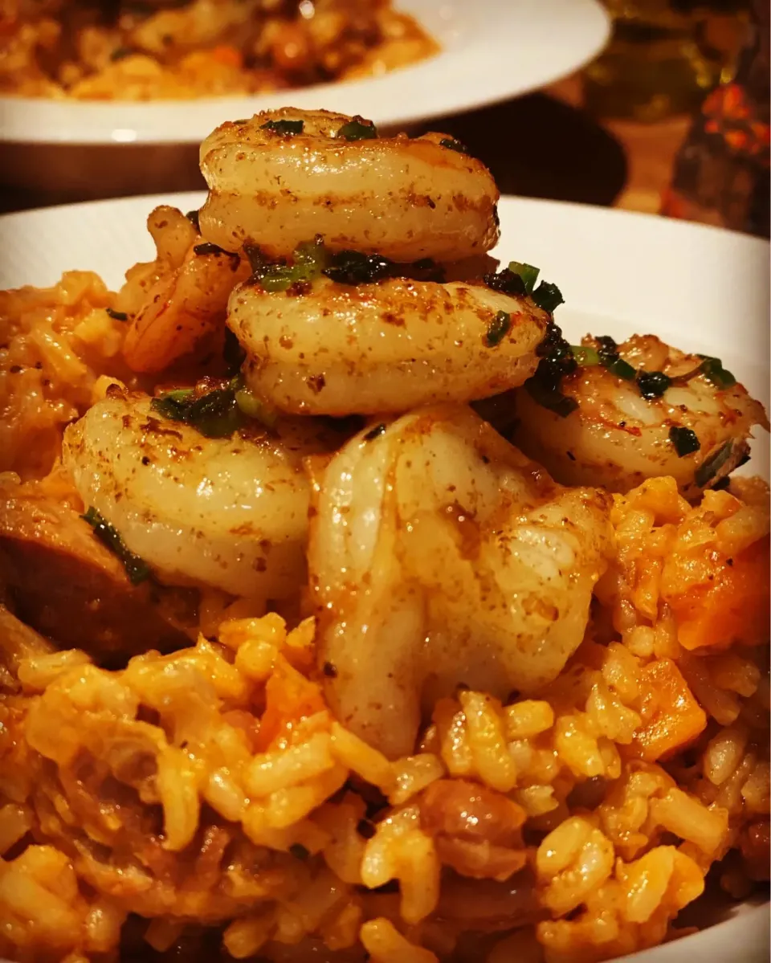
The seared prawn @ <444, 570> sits 8.6 inches from the camera.
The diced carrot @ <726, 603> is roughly 0.5 inches across.
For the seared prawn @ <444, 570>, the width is 1.7 inches.
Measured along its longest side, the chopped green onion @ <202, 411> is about 0.5 inches.
